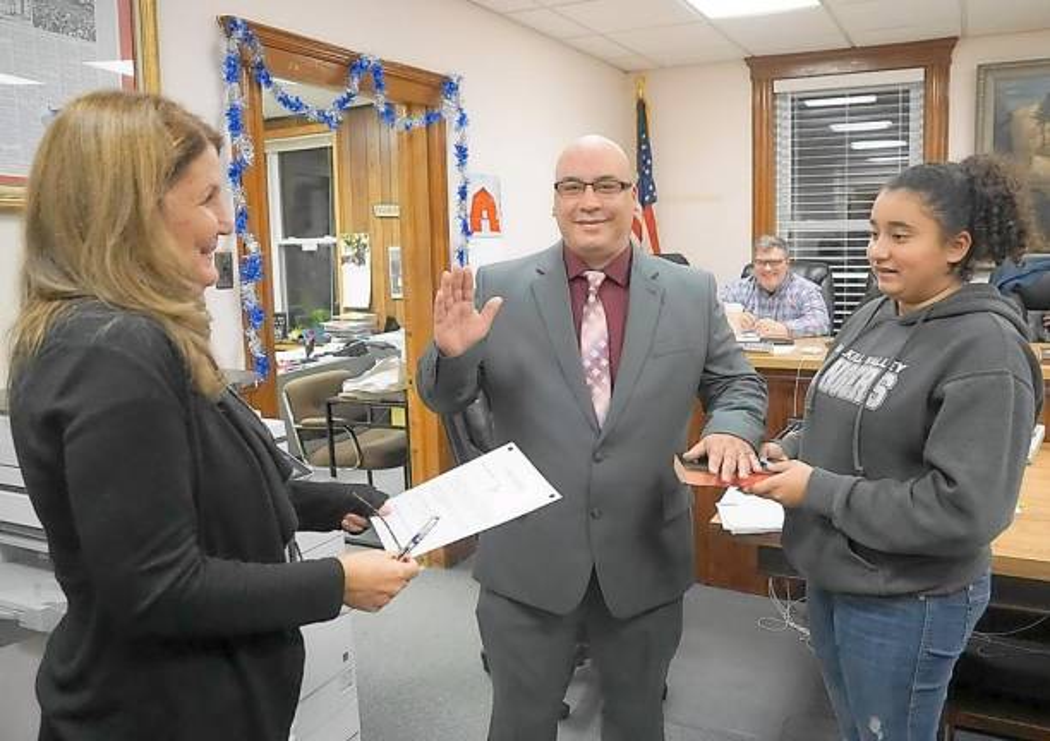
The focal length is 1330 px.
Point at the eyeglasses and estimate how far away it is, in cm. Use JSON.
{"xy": [594, 184], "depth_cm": 287.4}
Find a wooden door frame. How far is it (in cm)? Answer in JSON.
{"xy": [414, 216], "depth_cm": 476.1}
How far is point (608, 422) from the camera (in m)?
2.814
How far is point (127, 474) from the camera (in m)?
2.140
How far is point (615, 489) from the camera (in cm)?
281.1
